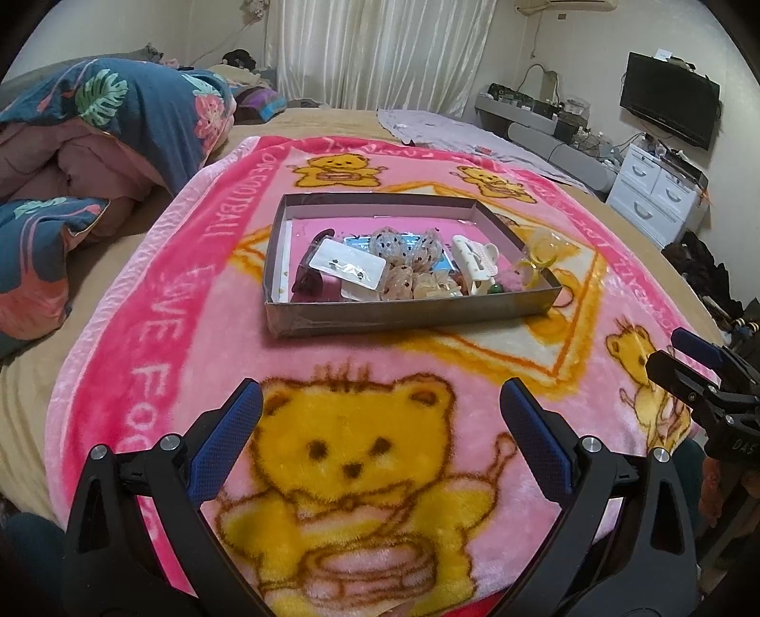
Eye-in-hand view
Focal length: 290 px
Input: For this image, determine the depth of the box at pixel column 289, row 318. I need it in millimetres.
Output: 223 mm
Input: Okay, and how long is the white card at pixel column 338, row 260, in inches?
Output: 2.6 in
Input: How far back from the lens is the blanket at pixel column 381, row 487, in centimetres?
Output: 15.6 cm
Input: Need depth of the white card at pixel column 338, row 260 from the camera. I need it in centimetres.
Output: 26.5 cm
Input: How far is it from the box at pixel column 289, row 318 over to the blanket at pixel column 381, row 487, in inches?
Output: 5.6 in
